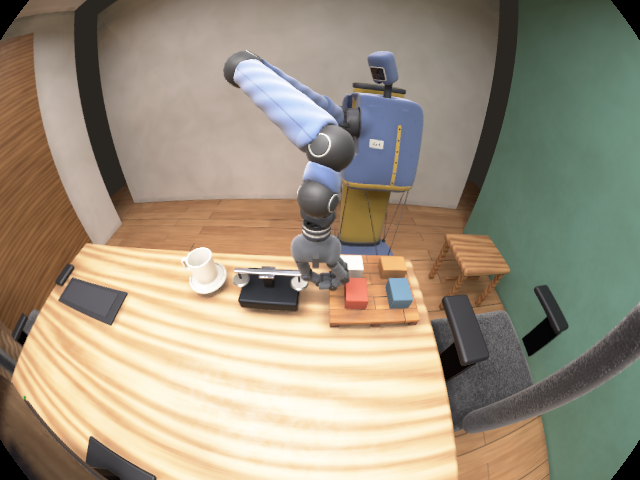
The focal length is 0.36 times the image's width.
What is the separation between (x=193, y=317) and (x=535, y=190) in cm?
213.4

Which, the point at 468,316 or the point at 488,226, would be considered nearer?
the point at 468,316

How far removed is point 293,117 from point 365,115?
675mm

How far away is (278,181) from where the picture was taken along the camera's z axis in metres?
2.407

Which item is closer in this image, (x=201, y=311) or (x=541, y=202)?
(x=201, y=311)

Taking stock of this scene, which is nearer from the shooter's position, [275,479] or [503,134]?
[275,479]

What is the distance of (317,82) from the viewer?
1716mm

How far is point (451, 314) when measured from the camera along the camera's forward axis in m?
0.559

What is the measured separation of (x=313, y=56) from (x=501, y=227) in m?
2.230

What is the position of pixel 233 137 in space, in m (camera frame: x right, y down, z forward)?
(-0.890, -1.054, 2.060)

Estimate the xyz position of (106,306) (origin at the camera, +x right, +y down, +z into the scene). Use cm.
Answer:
(-78.2, 24.4, 54.5)

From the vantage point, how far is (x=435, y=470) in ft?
0.912

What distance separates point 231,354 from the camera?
0.521 metres

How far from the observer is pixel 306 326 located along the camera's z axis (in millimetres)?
602

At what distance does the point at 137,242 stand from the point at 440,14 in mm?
3823

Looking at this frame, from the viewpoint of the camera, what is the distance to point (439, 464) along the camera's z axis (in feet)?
0.946

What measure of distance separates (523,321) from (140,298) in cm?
230.7

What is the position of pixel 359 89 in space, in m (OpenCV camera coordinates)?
(0.205, -0.780, 0.987)

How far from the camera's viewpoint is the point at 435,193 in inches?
95.93

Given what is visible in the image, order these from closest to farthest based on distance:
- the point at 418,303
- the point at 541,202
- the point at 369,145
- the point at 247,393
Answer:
the point at 247,393 < the point at 418,303 < the point at 369,145 < the point at 541,202

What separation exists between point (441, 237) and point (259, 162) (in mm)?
2054

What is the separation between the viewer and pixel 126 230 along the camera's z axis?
206.6 centimetres

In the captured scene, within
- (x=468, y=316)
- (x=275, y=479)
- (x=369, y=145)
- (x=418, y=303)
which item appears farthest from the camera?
(x=369, y=145)
